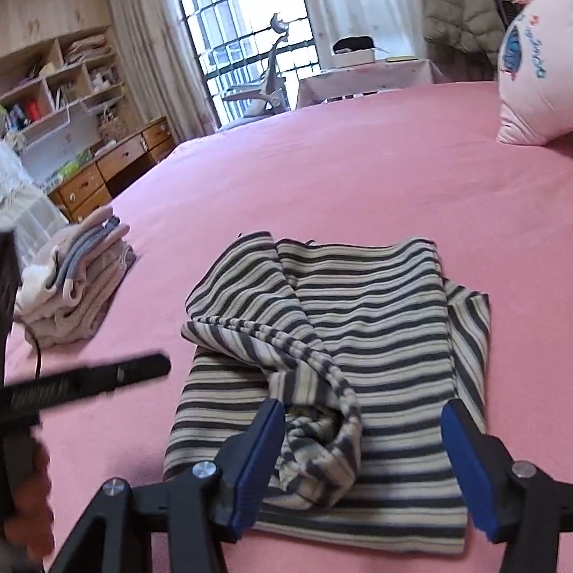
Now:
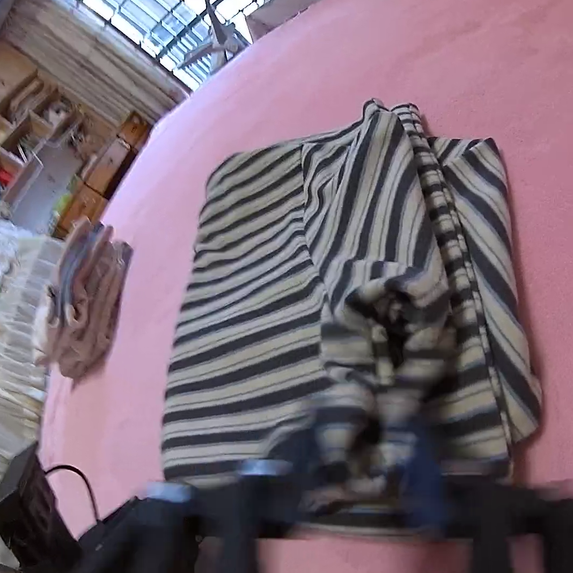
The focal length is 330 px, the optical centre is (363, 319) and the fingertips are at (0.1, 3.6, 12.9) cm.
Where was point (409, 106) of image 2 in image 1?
[431, 244]
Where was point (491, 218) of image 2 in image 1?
[476, 352]
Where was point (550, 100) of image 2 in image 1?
[539, 270]
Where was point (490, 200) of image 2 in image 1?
[477, 339]
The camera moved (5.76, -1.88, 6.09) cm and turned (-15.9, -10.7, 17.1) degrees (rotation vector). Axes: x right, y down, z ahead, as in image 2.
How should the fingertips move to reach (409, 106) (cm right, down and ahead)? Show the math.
Match in image 1: (431, 244)
Lens distortion: too large to triangulate
Depth: about 21.8 cm
Right of the camera: about 3.6 cm
Down from the camera: about -16.7 cm
From the fingertips = (right, down, depth) - fingertips = (3.6, -16.7, 21.8) - (0.1, 3.6, 12.9) = (3.5, -20.3, 8.9) cm
Would the fingertips close on that exact spot? no
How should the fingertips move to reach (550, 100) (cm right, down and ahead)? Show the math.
Match in image 1: (539, 270)
Lens distortion: too large to triangulate
Depth: about 18.0 cm
Right of the camera: about 14.3 cm
Down from the camera: about -16.8 cm
From the fingertips = (right, down, depth) - fingertips = (14.3, -16.8, 18.0) - (0.1, 3.6, 12.9) = (14.2, -20.4, 5.1) cm
Would the fingertips close on that exact spot? no
